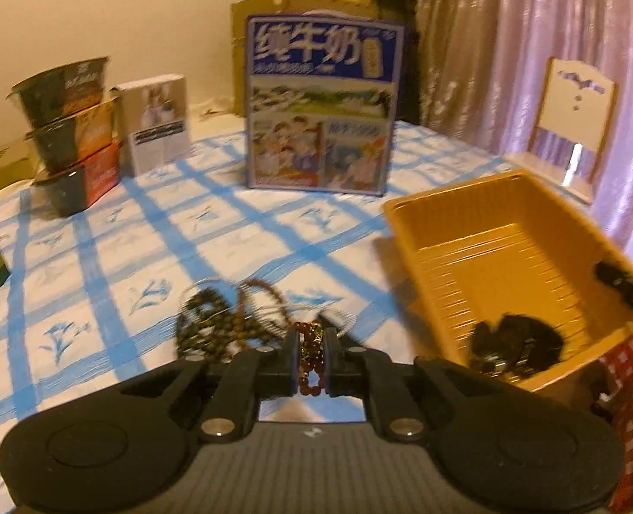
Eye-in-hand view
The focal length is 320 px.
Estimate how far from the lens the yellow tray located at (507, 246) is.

0.351 m.

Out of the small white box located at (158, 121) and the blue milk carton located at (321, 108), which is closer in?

The blue milk carton.

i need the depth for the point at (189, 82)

1.041 m.

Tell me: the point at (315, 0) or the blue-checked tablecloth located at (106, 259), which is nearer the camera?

The blue-checked tablecloth located at (106, 259).

